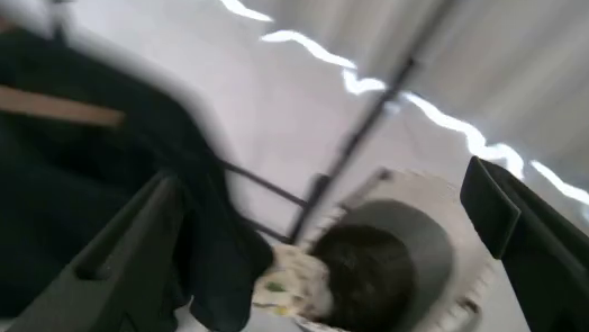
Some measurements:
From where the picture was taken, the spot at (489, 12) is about 1.11 m away.
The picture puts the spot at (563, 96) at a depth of 1.15 m.
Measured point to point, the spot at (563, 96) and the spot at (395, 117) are 0.56 m apart.
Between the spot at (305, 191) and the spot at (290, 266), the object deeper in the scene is the spot at (305, 191).
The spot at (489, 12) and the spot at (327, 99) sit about 0.60 m from each other.
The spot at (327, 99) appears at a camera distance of 1.43 m.
